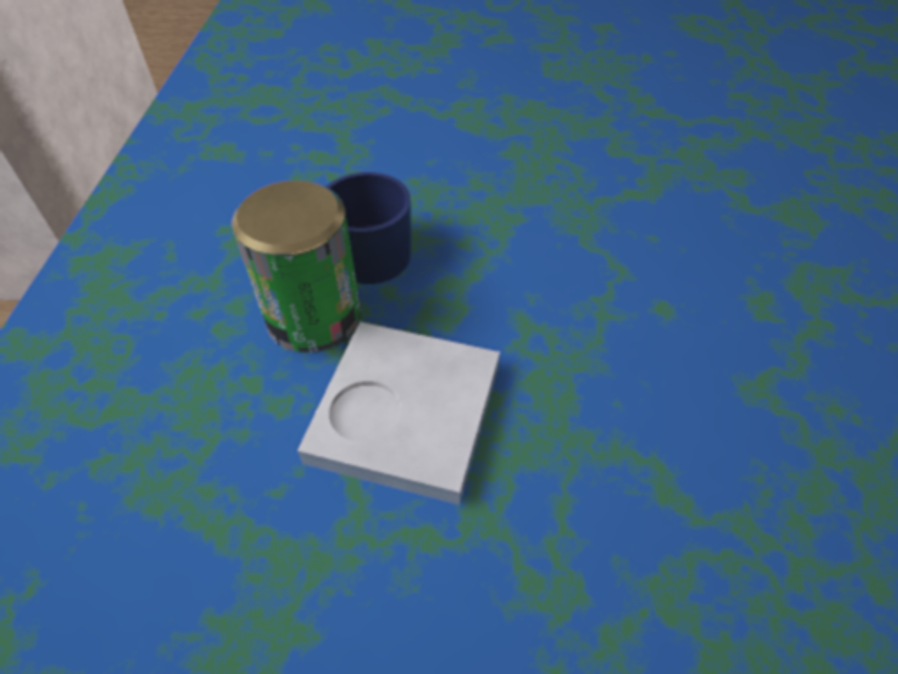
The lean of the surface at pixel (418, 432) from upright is 90 deg.
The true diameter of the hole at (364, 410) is 4.9 centimeters.
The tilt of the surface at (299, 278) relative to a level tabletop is 90 deg.
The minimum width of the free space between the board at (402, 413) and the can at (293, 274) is 0.6 centimeters.
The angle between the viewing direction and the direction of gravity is 39 deg.
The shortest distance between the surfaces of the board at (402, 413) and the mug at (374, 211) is 5.6 centimeters.
